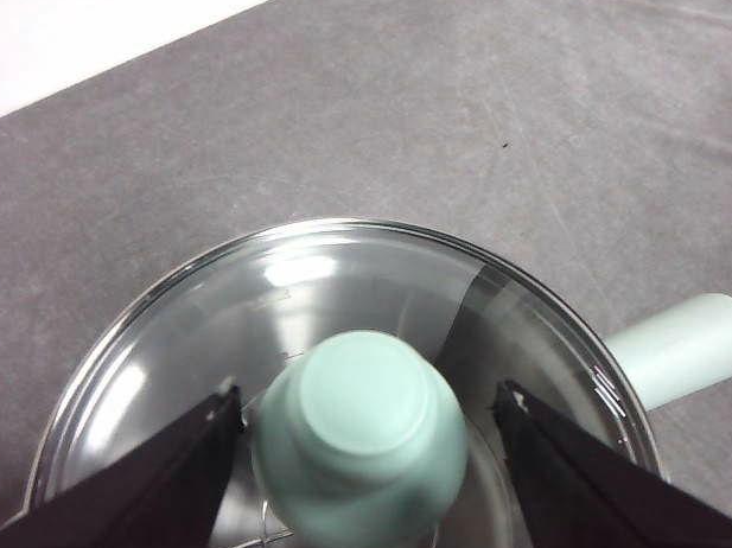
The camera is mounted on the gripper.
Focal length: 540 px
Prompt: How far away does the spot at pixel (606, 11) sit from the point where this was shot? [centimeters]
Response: Around 54.3cm.

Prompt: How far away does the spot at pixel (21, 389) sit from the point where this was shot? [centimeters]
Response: Around 29.4cm.

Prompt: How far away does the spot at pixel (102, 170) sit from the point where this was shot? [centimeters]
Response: Around 38.8cm.

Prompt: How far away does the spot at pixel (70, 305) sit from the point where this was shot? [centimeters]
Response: Around 32.4cm.

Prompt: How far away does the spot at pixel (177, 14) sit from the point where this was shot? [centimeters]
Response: Around 47.3cm.

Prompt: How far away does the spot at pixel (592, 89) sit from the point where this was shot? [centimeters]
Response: Around 46.8cm.

